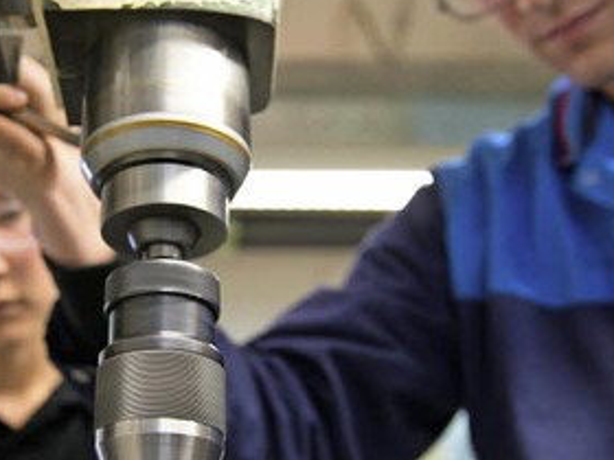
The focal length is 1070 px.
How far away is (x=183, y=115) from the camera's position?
554mm

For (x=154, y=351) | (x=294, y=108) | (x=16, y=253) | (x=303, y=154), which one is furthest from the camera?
(x=294, y=108)

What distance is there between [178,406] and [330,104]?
8.43 ft

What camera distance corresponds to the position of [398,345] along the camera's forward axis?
50.0 inches

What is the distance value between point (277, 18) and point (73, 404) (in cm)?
112

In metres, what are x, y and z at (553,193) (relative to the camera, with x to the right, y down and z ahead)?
(0.29, -0.04, 1.32)

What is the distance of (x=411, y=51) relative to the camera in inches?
131

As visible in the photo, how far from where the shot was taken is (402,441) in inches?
49.6

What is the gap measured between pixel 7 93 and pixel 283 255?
6.50 feet

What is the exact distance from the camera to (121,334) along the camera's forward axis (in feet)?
1.70

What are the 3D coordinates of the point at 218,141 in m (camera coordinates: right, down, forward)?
(-0.05, -0.05, 0.56)

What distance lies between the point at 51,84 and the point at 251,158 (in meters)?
0.19

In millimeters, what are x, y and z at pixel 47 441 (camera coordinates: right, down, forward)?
(-400, 328, 1622)

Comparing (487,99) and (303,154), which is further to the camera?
(487,99)

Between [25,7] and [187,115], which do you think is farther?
[25,7]

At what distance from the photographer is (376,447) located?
1236mm

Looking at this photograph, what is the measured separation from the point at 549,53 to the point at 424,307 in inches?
13.4

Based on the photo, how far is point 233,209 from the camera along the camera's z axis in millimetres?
622

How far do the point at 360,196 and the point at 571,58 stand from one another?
0.62 meters

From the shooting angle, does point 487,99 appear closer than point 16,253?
No

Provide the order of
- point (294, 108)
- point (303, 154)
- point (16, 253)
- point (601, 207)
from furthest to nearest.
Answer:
point (294, 108) > point (303, 154) > point (16, 253) > point (601, 207)

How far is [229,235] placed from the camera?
1.98ft

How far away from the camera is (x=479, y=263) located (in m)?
1.30
